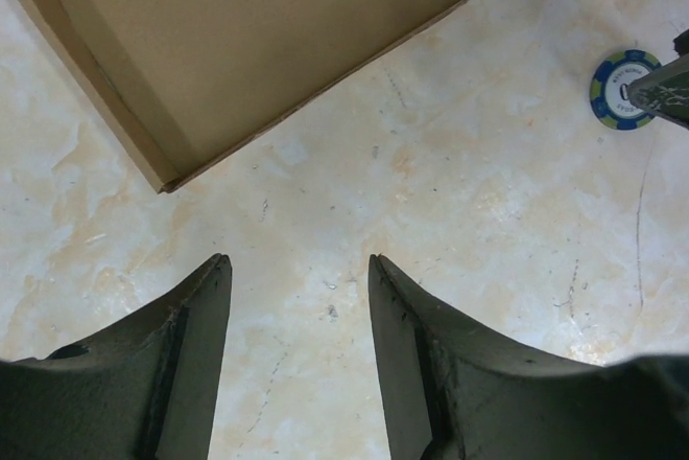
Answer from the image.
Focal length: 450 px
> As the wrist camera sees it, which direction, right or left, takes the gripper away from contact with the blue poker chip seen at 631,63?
left
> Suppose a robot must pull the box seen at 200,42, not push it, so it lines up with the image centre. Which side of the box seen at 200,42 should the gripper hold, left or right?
right
